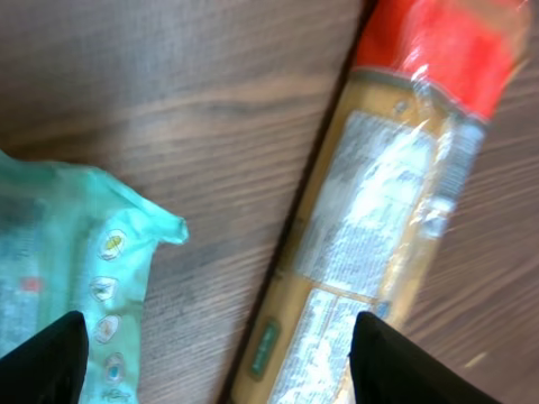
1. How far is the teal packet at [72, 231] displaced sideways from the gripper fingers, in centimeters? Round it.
Estimate: 5 cm to the left.
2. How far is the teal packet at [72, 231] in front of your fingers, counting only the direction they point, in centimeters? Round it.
About 5 cm along the axis.
